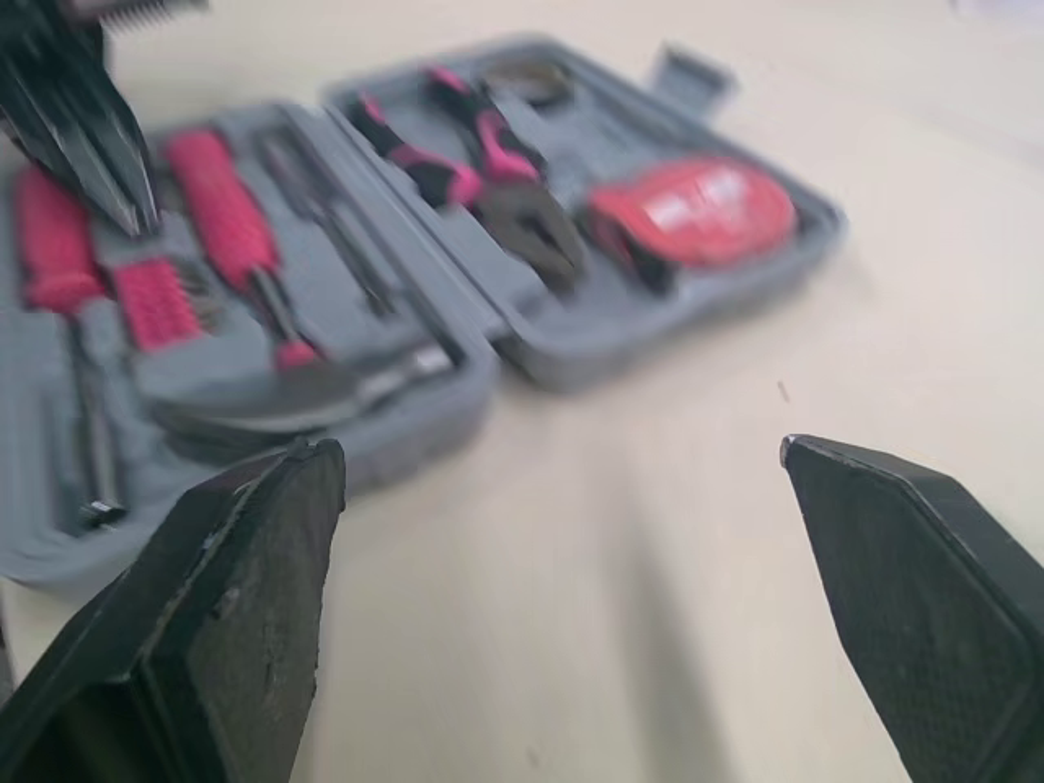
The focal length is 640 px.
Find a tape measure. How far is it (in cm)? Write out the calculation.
Location: (694, 212)
Edge pixels: (602, 248), (782, 186)
Span in the image = sqrt((782 - 602)^2 + (248 - 186)^2) = 190 px
Real span ≈ 6.3 cm
Distance = focal length * real span / span in the image = 640 * 6.3 / 190 = 21.2 cm
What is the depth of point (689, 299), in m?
0.187
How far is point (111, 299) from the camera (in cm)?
19.6
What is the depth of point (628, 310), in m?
0.195
